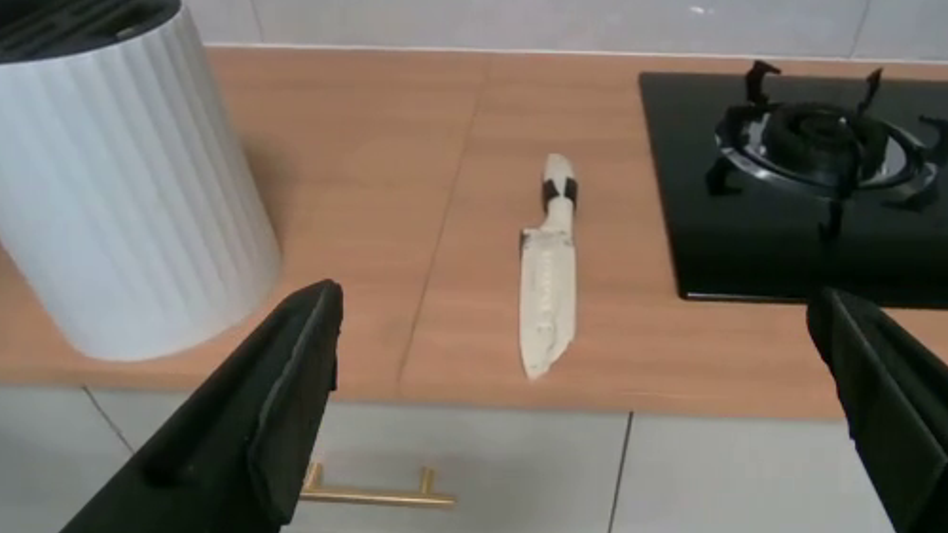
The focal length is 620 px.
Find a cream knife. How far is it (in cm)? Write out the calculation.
Location: (552, 264)
Endpoints: (522, 266), (575, 266)
Size in pixels = 575 - 522 = 53 px
Actual size ≈ 4.2 cm
Depth = focal length * actual size / size in pixels = 620 * 4.2 / 53 = 49.1 cm
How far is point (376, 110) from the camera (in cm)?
70.1
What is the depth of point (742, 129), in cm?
67.5
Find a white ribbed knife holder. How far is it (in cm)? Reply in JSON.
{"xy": [101, 167], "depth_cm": 33.4}
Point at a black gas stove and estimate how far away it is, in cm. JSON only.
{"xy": [897, 148], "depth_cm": 65.0}
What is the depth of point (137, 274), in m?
0.379
